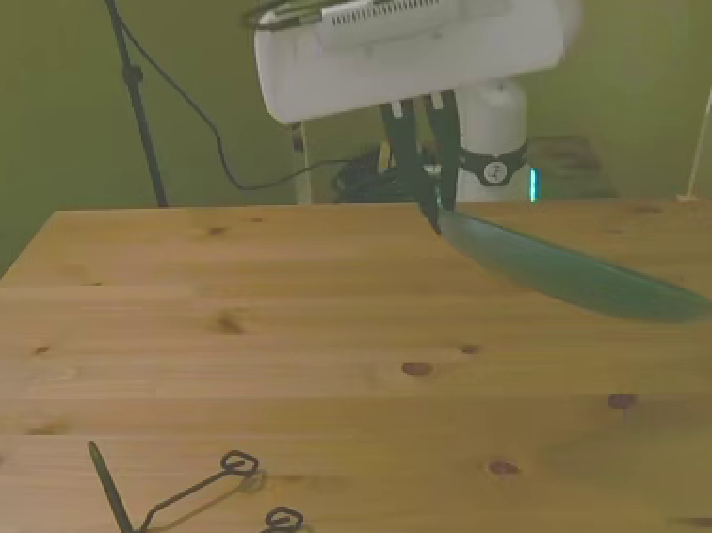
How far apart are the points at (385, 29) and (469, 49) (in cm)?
5.6
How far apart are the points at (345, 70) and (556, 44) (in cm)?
13.4
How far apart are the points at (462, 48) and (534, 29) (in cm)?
4.5
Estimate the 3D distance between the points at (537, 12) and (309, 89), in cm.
15.3
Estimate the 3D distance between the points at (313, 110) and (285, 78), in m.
0.028
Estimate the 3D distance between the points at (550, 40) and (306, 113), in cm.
16.5
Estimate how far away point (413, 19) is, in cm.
46.1
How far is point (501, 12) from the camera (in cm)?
45.1
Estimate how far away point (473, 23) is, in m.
0.455
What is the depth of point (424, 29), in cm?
46.0
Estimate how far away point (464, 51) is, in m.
0.461
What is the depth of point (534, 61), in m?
0.459
